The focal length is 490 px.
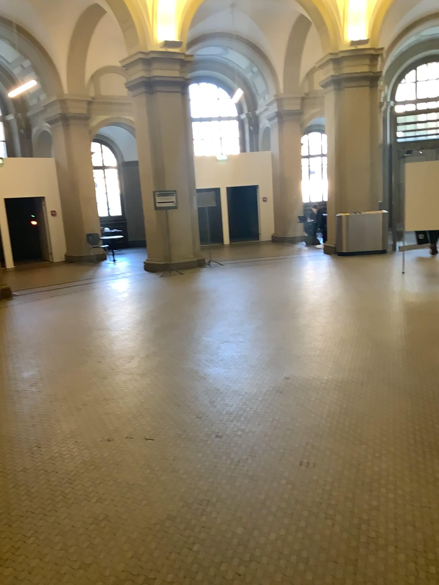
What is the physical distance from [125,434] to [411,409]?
197 centimetres

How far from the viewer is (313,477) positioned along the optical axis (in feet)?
8.68

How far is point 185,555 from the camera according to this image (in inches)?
84.1

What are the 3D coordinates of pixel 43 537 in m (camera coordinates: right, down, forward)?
(-0.83, 1.19, 2.30)

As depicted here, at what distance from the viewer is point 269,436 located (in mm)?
3129

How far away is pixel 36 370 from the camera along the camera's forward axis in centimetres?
462

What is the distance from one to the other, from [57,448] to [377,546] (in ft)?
6.61

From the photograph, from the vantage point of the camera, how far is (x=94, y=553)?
2.17 meters

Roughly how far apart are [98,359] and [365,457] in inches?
115

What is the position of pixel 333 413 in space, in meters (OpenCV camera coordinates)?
(0.80, 0.89, 3.39)

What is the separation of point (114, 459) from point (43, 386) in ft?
5.15

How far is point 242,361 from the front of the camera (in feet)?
15.0

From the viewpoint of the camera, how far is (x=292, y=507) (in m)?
2.41

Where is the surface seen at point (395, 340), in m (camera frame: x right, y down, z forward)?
(1.75, 0.54, 4.81)

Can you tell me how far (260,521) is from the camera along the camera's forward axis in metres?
2.32

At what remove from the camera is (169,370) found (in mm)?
4469

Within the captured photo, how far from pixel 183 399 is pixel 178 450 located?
0.78 m
